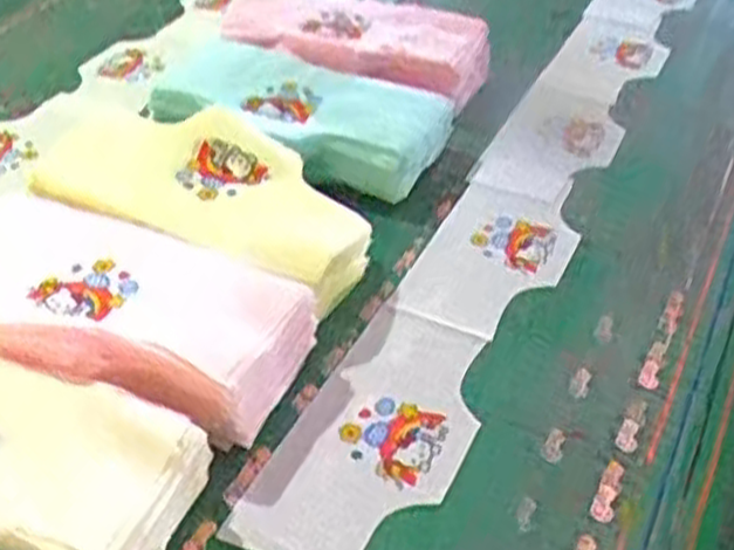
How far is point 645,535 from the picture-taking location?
68.8cm

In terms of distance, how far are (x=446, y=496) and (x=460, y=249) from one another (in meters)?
0.31

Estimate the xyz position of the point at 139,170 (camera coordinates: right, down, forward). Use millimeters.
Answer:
(-234, -108, 933)

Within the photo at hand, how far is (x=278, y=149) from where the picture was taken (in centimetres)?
90.4

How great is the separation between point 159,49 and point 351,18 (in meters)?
0.26

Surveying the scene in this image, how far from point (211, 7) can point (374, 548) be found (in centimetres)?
87.7

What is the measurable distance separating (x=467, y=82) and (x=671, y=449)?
0.50 metres

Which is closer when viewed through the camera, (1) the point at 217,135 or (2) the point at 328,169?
(1) the point at 217,135

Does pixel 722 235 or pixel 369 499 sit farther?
pixel 722 235

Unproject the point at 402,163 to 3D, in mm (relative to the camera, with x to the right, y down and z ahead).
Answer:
(37, -118, 957)

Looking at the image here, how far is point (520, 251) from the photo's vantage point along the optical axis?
3.069 feet

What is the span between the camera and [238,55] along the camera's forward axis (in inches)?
40.66

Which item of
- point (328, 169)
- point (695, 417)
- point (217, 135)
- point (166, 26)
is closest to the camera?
point (695, 417)

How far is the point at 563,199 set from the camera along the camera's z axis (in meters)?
1.01

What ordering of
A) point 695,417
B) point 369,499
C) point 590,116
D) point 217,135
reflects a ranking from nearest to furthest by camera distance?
point 369,499, point 695,417, point 217,135, point 590,116

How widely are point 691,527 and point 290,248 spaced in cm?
41.5

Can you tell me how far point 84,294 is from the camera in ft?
2.45

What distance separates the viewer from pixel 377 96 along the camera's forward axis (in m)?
1.03

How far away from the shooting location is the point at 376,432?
744 millimetres

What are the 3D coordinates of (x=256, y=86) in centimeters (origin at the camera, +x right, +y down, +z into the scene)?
(-12.6, -21.6, 104.0)

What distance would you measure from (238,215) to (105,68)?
0.45m

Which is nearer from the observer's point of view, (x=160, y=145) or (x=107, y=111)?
(x=160, y=145)

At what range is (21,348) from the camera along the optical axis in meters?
0.71
